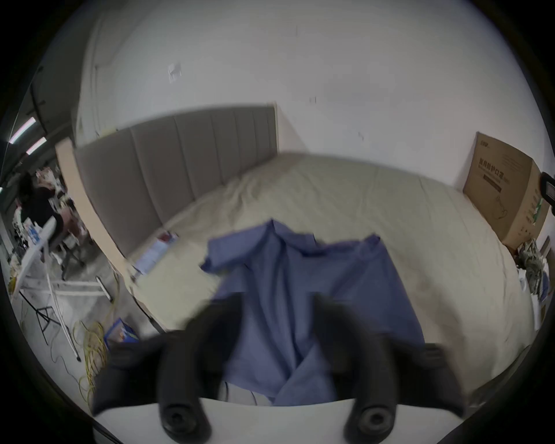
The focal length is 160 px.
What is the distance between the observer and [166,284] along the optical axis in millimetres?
288

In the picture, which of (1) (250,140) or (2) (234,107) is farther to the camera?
(1) (250,140)

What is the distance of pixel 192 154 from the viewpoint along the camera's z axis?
48.5 centimetres

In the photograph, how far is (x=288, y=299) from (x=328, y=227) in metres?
0.232

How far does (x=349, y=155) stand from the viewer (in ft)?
3.278

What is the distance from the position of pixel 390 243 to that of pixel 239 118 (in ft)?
2.551

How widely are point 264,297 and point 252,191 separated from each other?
1.438 ft

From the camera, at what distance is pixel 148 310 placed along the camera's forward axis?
233 mm

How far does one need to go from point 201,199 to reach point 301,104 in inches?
35.80

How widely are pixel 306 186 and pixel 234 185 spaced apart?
1.007 ft

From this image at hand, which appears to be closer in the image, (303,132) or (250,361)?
(250,361)

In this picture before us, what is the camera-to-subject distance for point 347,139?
3.102ft

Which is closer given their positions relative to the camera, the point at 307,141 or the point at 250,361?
the point at 250,361

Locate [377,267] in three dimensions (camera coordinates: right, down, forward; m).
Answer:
(0.208, 0.095, 0.294)

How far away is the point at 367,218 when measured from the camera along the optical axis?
1.479ft

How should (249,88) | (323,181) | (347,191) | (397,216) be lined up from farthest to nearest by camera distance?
(249,88), (323,181), (347,191), (397,216)

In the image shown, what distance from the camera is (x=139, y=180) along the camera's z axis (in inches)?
12.84

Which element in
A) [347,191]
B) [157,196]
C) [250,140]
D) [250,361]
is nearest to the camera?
[250,361]

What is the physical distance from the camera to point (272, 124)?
3.155ft

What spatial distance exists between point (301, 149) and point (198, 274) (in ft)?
3.558

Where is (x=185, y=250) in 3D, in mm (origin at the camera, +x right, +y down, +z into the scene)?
(-237, 72, 372)

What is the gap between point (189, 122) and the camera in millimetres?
429

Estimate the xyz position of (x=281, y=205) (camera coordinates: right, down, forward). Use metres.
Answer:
(0.012, -0.054, 0.526)
